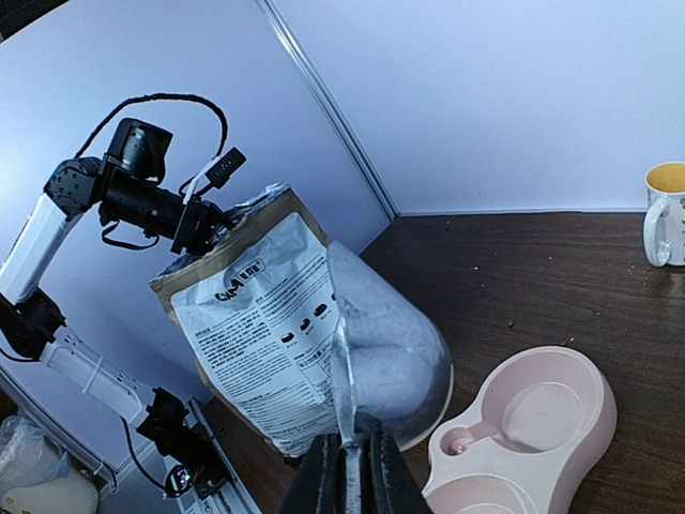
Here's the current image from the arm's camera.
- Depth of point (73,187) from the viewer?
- Approximately 35.1 cm.
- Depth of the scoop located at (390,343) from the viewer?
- Approximately 10.2 cm.
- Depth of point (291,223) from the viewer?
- Approximately 41.6 cm.
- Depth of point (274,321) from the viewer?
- Approximately 39.9 cm.
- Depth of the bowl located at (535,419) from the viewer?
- Approximately 32.8 cm.
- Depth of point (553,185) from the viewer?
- Approximately 61.9 cm.
